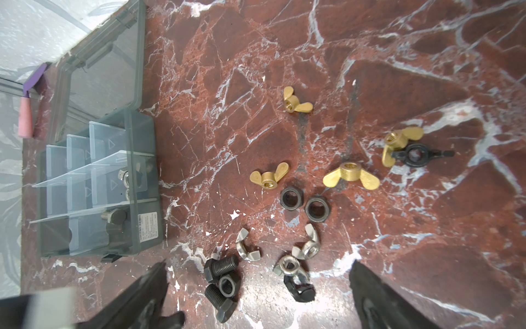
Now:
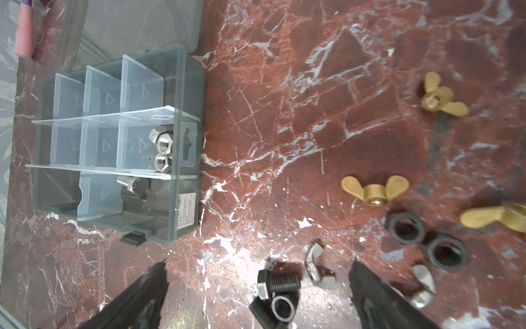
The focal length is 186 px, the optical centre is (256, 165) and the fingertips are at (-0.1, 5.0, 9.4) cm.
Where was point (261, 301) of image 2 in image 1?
[214, 286]
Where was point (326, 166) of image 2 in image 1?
[241, 168]
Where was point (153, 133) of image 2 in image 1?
[120, 173]
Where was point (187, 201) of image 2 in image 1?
[149, 219]
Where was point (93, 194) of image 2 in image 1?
[82, 232]
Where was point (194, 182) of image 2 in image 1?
[154, 203]
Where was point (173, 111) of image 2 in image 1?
[125, 153]
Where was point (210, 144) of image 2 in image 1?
[164, 171]
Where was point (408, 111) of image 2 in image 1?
[281, 115]
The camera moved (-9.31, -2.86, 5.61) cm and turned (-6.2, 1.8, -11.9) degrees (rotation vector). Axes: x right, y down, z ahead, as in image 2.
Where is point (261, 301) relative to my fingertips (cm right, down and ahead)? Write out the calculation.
Same point in image 1: (214, 286)
Lens distortion: small
With the camera's turn undone = (214, 286) rotated by (6.2, -1.8, 11.9) degrees = (190, 249)
Shift in x = 190 - 261 = -71 px
Pixels from centre = 190 - 256 = -66 px
Depth = (focal length * move right - pixels from centre * move ahead) / shift = (186 * (-9.31) - (-66) * 5.61) / (-71) = (-1731.66 - (-370.26)) / (-71) = -1361.4 / (-71) = 19.2 cm
Right of the camera ≈ 0.6 cm
Down from the camera ≈ 13.1 cm
From the fingertips = (right, down, depth) - fingertips = (0.6, 13.1, 19.2) - (-0.1, 5.0, 9.4) = (0.7, 8.1, 9.8) cm
Would closing now pinch that exact spot? no
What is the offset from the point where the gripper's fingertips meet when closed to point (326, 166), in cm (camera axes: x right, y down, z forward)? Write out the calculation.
Same point in image 1: (241, 168)
Lens distortion: small
With the camera's turn undone = (241, 168) rotated by (6.2, -1.8, 11.9) degrees = (237, 144)
Shift in x = 237 - 326 = -89 px
Pixels from centre = 237 - 256 = -19 px
Depth = (focal length * move right - pixels from centre * move ahead) / shift = (186 * (-9.31) - (-19) * 5.61) / (-89) = (-1731.66 - (-106.59)) / (-89) = -1625.07 / (-89) = 18.3 cm
Right of the camera = (x - centre x) * depth / focal length = (326 - 256) * 18.3 / 186 = 6.9 cm
Down from the camera = (y - centre y) * depth / focal length = (166 - 165) * 18.3 / 186 = 0.1 cm
From the fingertips = (right, down, depth) - fingertips = (6.9, 0.1, 18.3) - (-0.1, 5.0, 9.4) = (7.0, -4.9, 8.9) cm
Would closing now pinch that exact spot? no
